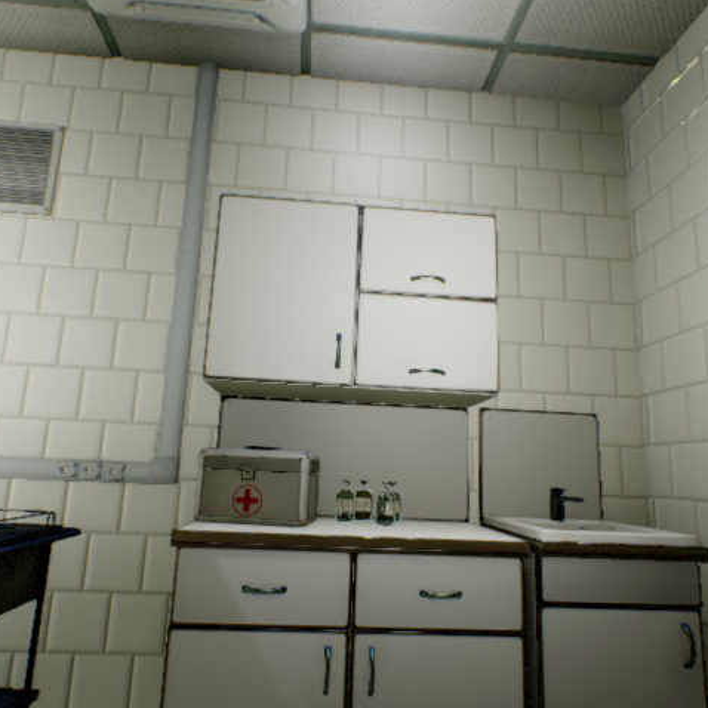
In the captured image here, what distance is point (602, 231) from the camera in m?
2.65

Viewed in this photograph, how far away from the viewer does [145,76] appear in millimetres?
2642

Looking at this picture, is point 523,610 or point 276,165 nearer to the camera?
point 523,610

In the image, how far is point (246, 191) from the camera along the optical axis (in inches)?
99.6

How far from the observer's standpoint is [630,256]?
8.63 ft

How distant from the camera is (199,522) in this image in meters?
1.75

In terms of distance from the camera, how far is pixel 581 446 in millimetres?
2337

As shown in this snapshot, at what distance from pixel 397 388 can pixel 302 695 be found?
114 centimetres

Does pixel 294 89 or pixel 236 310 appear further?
pixel 294 89

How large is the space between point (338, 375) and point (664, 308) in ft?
5.42

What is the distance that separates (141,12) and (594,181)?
244cm

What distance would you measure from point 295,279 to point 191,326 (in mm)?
643

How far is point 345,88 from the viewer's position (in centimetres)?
273

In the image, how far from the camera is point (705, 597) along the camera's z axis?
1920mm

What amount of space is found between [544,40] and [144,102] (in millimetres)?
2062

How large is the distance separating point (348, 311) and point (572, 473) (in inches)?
53.8

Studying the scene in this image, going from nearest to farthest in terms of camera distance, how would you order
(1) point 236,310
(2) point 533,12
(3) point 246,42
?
1. (1) point 236,310
2. (2) point 533,12
3. (3) point 246,42

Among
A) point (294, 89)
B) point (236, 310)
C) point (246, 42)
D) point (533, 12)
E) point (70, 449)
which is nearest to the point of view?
point (236, 310)

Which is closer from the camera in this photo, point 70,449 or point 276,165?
point 70,449

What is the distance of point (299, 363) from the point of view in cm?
191

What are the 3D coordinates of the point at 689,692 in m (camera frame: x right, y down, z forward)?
(1.17, 1.18, 1.59)

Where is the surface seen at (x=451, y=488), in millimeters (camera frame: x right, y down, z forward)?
(465, 651, 2242)

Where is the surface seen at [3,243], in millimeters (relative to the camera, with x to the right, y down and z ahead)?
(-1723, -533, 2350)
